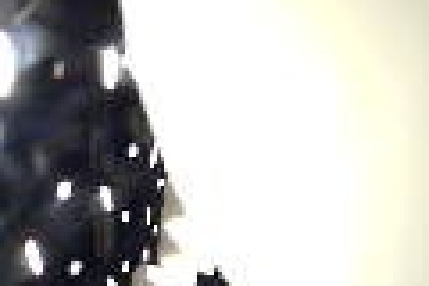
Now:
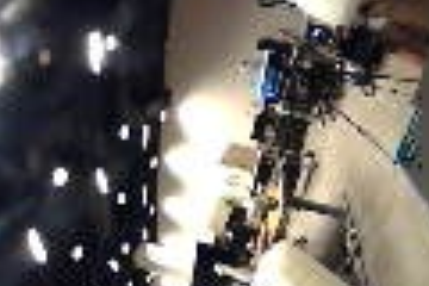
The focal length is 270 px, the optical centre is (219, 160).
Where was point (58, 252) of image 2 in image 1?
[55, 265]
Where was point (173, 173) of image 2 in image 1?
[177, 196]
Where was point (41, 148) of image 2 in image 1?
[46, 156]
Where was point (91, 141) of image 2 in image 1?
[98, 156]
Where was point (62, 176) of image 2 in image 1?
[66, 190]
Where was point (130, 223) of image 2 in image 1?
[131, 241]
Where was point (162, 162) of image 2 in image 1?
[168, 184]
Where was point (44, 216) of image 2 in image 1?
[45, 224]
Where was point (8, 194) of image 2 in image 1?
[10, 196]
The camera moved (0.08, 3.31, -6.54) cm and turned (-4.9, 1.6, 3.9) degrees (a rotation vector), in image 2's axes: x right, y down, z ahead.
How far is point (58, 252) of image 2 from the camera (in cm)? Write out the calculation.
In image 1: (55, 265)
Lens distortion: too large to triangulate
Depth ≈ 399.9 cm
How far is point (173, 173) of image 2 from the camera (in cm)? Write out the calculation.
In image 1: (177, 196)
Lens distortion: small
Corrected for the turn = (177, 196) rotated by (4.9, -1.6, -3.9) degrees = (171, 176)
Disparity in y = 176 - 173 = 3 px, too small to triangulate
Depth ≈ 647.0 cm
